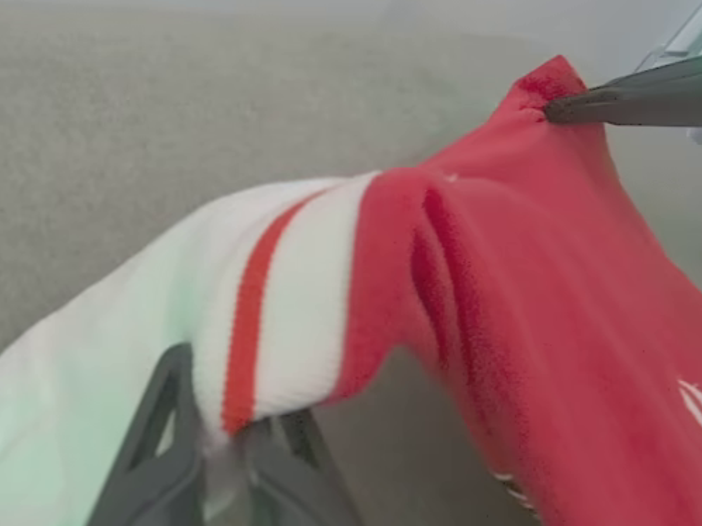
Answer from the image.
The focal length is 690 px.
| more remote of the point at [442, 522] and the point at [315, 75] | the point at [315, 75] |
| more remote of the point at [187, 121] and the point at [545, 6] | the point at [545, 6] |
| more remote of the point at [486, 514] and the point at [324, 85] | the point at [324, 85] |
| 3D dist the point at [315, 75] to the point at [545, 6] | 523 mm |
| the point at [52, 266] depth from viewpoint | 195 mm |
